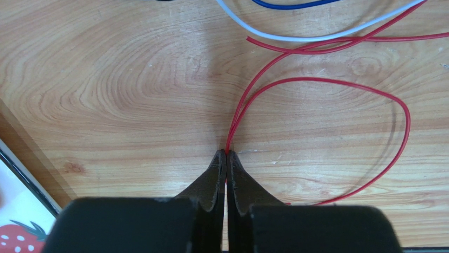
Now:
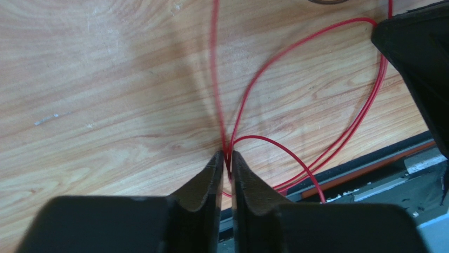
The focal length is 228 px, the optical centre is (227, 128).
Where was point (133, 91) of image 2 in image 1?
[319, 147]
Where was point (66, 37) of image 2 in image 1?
[297, 105]
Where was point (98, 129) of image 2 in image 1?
[277, 166]
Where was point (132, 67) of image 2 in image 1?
[330, 132]
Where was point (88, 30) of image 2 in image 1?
[315, 103]
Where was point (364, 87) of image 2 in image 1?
out of view
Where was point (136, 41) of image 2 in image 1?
[345, 116]
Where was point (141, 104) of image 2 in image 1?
[319, 158]
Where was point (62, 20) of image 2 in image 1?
[302, 94]
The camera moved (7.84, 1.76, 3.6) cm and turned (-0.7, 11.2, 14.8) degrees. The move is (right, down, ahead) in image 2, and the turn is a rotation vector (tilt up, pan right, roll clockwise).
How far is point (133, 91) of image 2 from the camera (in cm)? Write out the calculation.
Match in image 1: (319, 147)
Lens distortion: small
Corrected for the turn = (319, 147) rotated by (0.7, -11.2, -14.8) degrees = (272, 126)
Shift in x = 272 - 133 = 139 px
Pixels from centre = 272 - 227 = 45 px
Depth = (focal length * move right - pixels from centre * move ahead) / shift = (228 * 7.84 - 45 * 3.6) / 139 = (1787.52 - 162) / 139 = 1625.52 / 139 = 11.7 cm
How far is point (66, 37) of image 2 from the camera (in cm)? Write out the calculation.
Match in image 1: (297, 105)
Lens distortion: small
Corrected for the turn = (297, 105) rotated by (0.7, -11.2, -14.8) degrees = (243, 92)
Shift in x = 243 - 66 = 177 px
Pixels from centre = 243 - 227 = 16 px
Depth = (focal length * move right - pixels from centre * move ahead) / shift = (228 * 7.84 - 16 * 3.6) / 177 = (1787.52 - 57.6) / 177 = 1729.92 / 177 = 9.8 cm
